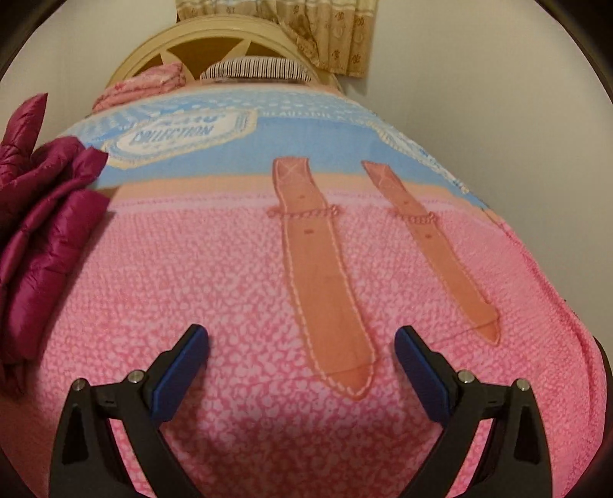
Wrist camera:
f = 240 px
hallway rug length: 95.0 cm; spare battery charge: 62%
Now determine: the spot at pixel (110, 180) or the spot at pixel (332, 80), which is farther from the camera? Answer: Farther: the spot at pixel (332, 80)
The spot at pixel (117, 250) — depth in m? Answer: Depth: 0.149 m.
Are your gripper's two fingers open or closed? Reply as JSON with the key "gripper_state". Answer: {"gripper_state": "open"}
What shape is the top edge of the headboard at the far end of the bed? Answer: curved, like an arch
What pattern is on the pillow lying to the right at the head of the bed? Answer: dark and light stripes
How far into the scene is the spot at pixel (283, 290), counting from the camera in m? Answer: 0.141 m from the camera.
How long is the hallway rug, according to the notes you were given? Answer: 95.0 cm
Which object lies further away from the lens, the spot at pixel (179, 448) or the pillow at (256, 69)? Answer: The pillow at (256, 69), I'd say.
